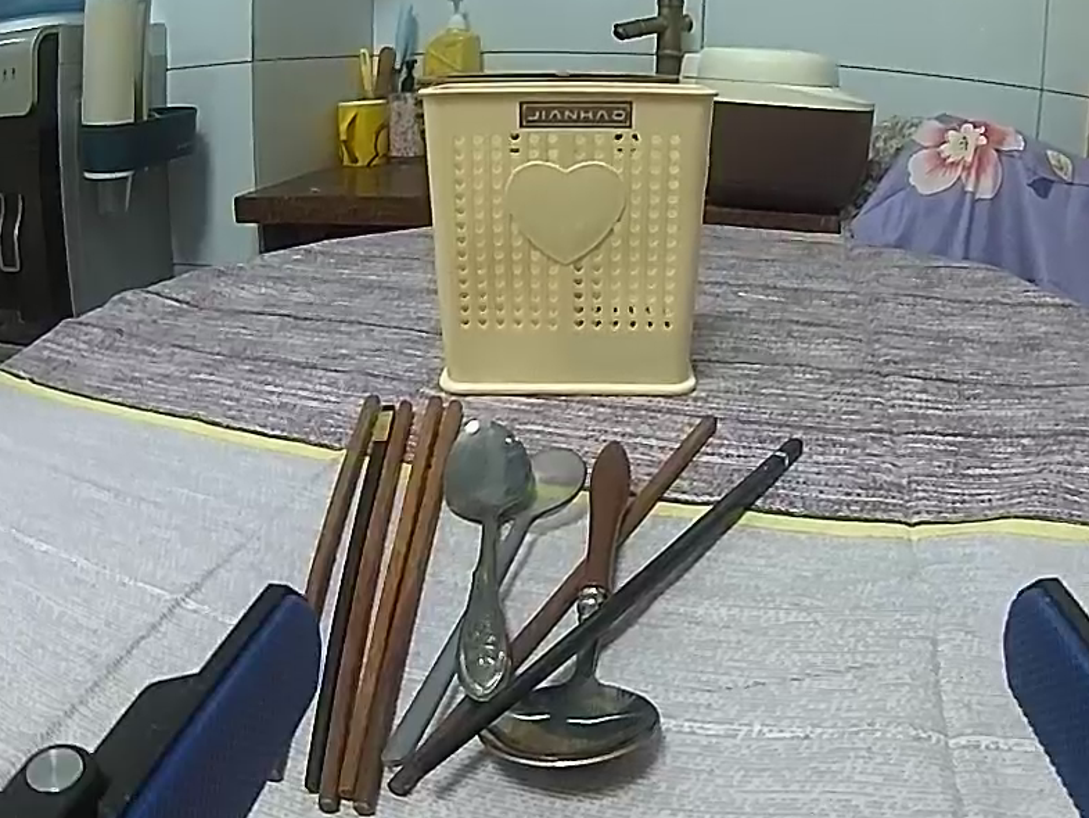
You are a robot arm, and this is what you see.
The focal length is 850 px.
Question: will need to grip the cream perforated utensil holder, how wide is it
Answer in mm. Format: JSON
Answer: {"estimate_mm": 132}

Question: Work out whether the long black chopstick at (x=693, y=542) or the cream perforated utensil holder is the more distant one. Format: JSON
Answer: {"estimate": "cream perforated utensil holder"}

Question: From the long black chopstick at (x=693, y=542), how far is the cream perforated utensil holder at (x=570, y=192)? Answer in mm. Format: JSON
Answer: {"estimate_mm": 186}

